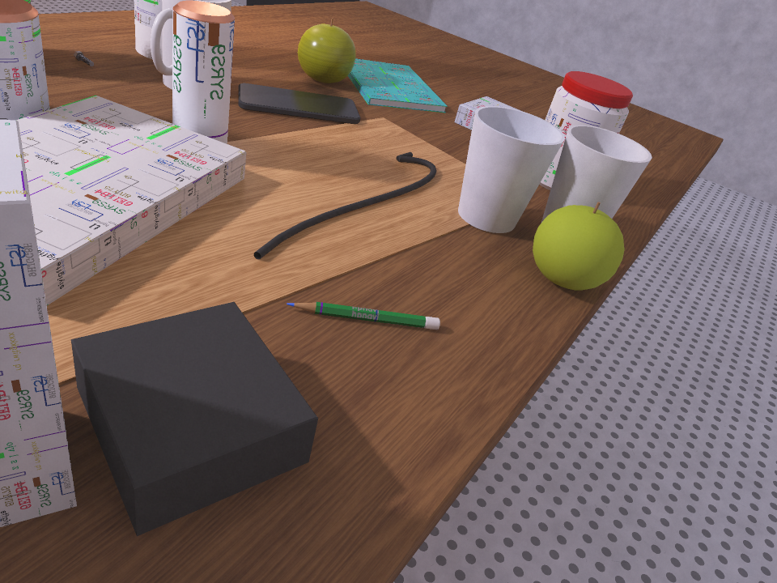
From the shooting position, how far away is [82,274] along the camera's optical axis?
0.403 metres

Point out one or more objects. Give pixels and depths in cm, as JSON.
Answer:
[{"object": "book", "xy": [112, 183], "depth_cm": 46.2}, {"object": "box", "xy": [190, 411], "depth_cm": 29.4}]

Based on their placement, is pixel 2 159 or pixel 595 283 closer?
pixel 2 159

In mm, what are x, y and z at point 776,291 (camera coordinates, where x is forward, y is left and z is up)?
(2067, -1355, -1)

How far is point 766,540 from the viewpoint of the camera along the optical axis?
1.171 metres

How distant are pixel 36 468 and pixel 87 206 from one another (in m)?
0.232

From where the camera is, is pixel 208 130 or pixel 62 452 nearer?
pixel 62 452

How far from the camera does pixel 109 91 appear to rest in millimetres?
672

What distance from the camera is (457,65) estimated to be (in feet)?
3.624

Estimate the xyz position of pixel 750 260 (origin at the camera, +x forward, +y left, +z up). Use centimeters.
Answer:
(223.5, -136.7, 11.8)

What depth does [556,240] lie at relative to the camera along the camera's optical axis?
0.506 meters

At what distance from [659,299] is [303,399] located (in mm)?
1772

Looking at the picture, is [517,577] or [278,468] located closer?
[278,468]

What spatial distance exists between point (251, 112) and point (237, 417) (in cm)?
50.9

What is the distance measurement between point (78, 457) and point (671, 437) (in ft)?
4.407

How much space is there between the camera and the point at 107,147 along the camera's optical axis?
50.5 centimetres

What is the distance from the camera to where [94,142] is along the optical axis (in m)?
0.508

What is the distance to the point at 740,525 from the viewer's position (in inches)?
46.78
